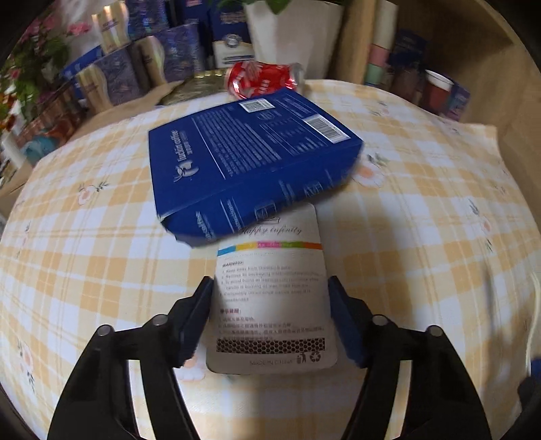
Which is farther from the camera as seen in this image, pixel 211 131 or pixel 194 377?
pixel 211 131

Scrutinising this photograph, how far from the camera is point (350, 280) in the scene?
0.414 ft

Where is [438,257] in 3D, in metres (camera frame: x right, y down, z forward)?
(0.143, 0.027, 0.131)

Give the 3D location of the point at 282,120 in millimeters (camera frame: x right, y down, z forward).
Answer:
(11, -85, 154)

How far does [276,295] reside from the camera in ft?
0.355

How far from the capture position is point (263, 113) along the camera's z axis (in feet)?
0.529

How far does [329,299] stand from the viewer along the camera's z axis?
10.9cm

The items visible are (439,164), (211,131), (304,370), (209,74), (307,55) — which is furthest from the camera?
(209,74)

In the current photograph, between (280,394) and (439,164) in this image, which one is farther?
(439,164)

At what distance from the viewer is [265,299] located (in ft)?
0.353

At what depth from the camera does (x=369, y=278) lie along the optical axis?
126 millimetres

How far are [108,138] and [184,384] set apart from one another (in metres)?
0.341

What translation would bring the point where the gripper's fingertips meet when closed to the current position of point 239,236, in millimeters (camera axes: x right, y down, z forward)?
(-19, -28, 2)

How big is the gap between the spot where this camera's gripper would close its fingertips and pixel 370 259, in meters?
0.072

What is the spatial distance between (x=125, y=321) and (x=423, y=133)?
416 mm

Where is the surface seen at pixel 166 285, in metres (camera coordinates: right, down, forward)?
(-0.069, 0.041, 0.124)

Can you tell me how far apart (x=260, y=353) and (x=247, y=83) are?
0.279 metres

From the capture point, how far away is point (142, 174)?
0.183 meters

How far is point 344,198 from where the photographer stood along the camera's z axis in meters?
0.162

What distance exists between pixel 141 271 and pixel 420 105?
58.4cm

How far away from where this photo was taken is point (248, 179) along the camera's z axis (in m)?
0.117

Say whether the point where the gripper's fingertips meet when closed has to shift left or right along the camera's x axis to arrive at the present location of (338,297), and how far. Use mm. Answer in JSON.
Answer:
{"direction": "right", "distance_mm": 35}

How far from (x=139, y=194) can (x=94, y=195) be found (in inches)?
2.92

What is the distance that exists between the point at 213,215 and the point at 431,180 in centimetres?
22.7

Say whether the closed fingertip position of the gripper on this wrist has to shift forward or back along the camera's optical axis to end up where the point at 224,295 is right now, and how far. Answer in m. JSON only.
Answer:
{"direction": "back", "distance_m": 0.019}

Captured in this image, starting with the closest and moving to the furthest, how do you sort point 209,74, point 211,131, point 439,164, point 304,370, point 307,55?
1. point 304,370
2. point 211,131
3. point 439,164
4. point 307,55
5. point 209,74

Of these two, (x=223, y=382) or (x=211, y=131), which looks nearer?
(x=223, y=382)
